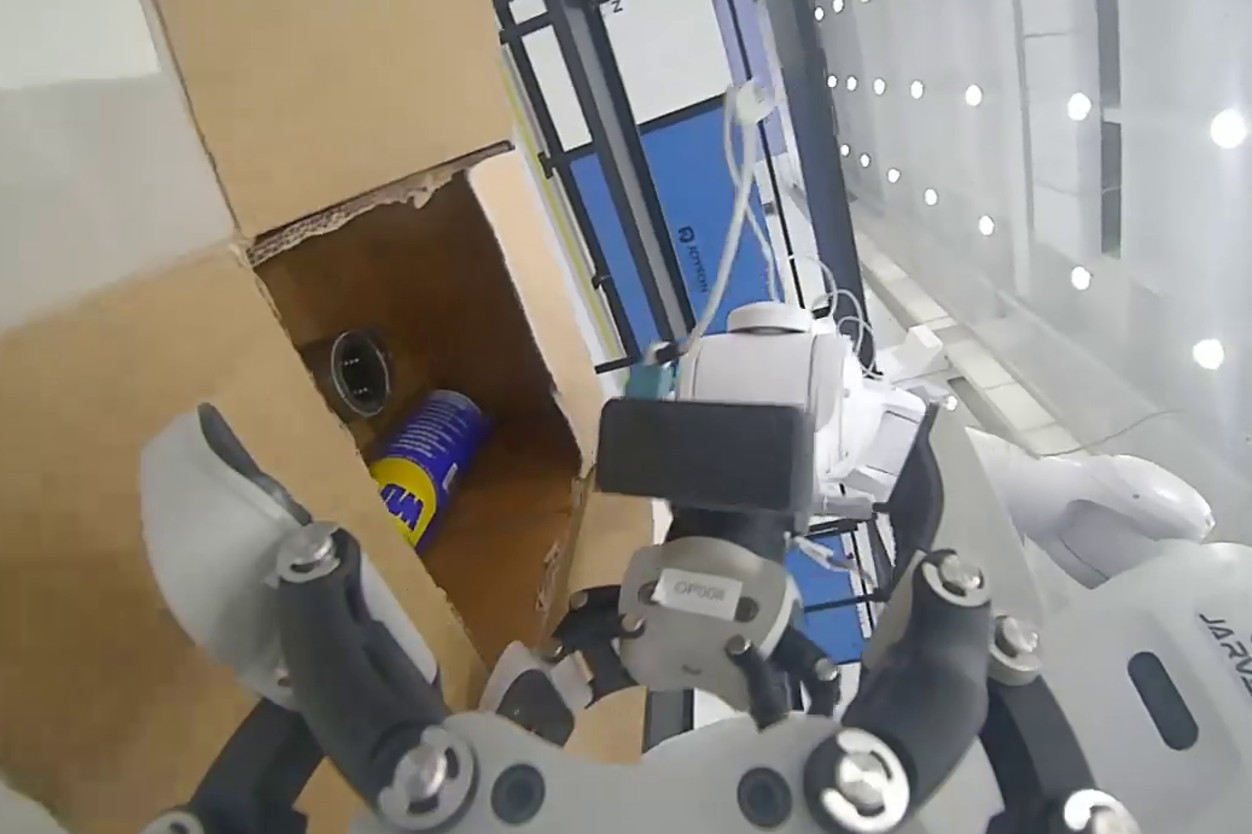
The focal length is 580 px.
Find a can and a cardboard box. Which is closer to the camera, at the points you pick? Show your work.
Can: pixel (418, 471), depth ≈ 36.4 cm
Cardboard box: pixel (321, 16), depth ≈ 18.9 cm
Depths: 18.9 < 36.4
Answer: cardboard box
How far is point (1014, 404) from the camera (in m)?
5.235
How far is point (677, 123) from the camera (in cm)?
286.0
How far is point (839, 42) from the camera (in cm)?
593.9
